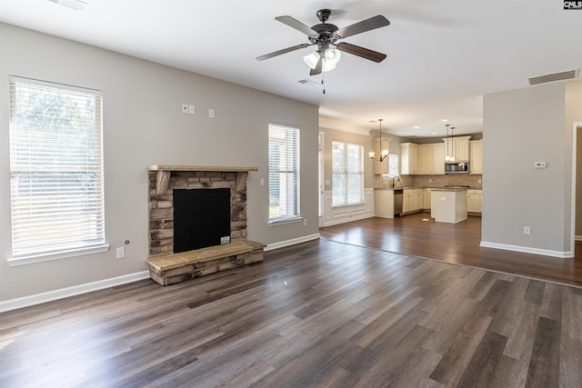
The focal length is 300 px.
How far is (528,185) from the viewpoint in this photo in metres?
4.95

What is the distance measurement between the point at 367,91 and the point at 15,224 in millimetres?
5038

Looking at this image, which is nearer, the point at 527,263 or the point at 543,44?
the point at 543,44

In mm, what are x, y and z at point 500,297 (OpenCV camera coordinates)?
(2254, 1115, 3199)

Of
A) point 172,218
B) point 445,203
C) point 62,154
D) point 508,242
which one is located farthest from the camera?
point 445,203

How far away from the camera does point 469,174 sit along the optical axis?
9.95m

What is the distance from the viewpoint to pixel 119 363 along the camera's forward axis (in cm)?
211

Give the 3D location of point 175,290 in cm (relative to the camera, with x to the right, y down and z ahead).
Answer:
(-134, 112, 345)

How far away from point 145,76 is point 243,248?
2.64m

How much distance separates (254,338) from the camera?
7.96ft

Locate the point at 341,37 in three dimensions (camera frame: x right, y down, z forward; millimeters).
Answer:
(430, -1333, 2535)

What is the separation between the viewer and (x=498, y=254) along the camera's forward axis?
4.88 metres

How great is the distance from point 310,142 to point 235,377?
15.6 feet

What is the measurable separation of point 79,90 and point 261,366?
3416mm

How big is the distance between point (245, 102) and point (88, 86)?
218 cm

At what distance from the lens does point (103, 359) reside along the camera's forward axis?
2.15m

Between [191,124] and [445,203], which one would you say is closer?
[191,124]

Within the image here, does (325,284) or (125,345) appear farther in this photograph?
(325,284)

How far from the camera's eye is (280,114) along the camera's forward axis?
5.47m

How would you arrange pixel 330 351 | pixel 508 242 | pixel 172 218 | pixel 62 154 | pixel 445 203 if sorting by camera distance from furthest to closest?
pixel 445 203 → pixel 508 242 → pixel 172 218 → pixel 62 154 → pixel 330 351

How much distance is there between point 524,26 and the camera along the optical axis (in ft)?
9.46

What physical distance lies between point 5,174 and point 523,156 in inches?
276

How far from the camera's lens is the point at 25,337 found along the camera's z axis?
2.43 m
